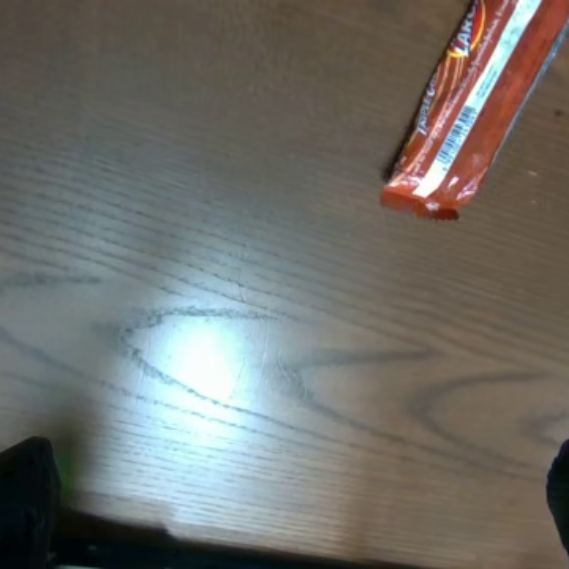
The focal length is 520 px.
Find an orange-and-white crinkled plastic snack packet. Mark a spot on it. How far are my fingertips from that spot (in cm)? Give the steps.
Where the fingertips would meet: pixel (296, 467), depth ≈ 9.5 cm
Orange-and-white crinkled plastic snack packet: pixel (504, 46), depth ≈ 25.3 cm
Forward = object depth − fingertip depth = 25.3 − 9.5 = 15.8 cm
Right of the fingertips ≈ 10.2 cm
Down from the fingertips ≈ -15.3 cm
Straight-line distance = √(forward² + right² + down²) = √(15.8² + 10.2² + (-15.3)²) = 24.2 cm
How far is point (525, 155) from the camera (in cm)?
30.0
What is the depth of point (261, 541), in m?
0.40
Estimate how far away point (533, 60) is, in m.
0.25
